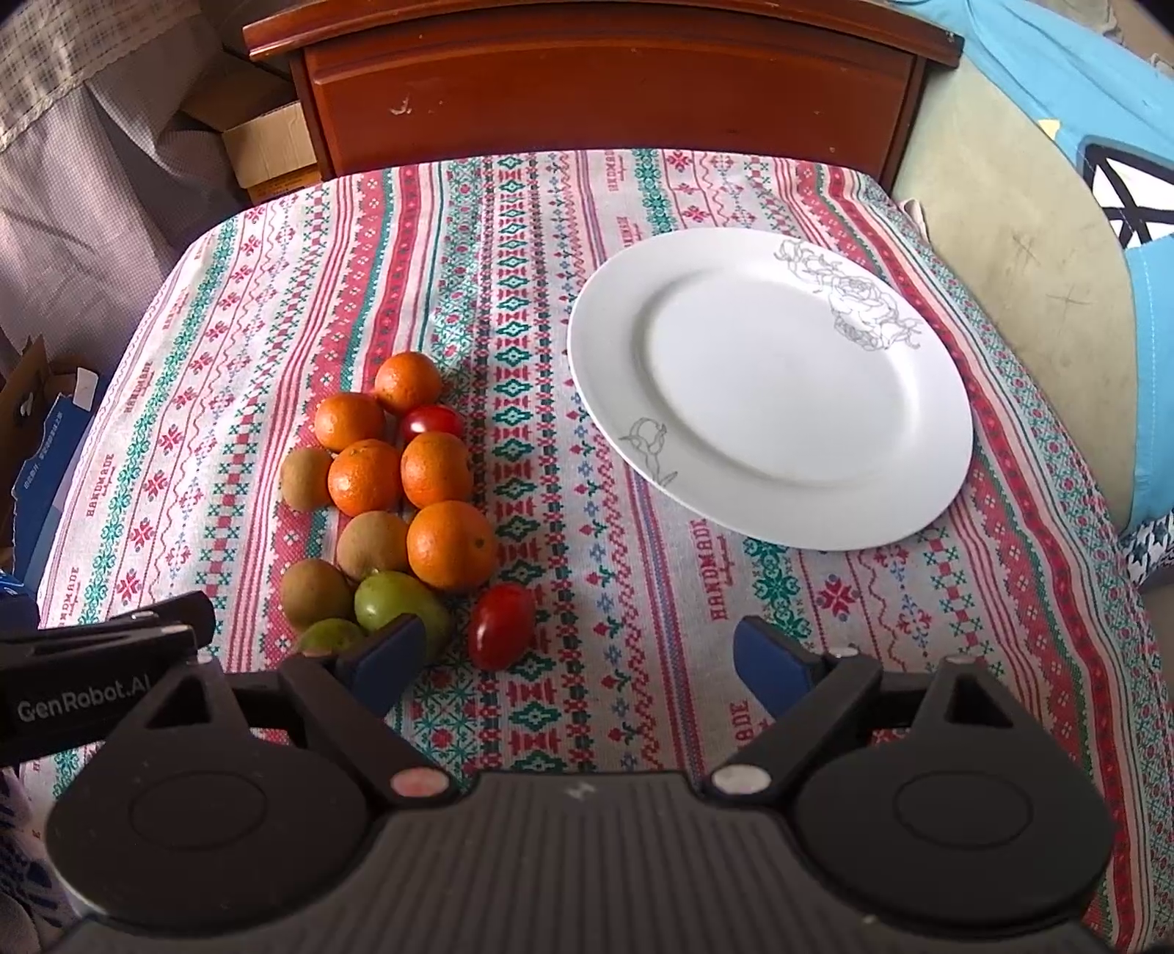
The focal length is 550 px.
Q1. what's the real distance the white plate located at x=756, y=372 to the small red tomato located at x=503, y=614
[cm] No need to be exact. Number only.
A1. 16

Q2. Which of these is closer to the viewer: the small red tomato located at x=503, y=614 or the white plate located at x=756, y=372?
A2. small red tomato

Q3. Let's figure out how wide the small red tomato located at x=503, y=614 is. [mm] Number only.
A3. 21

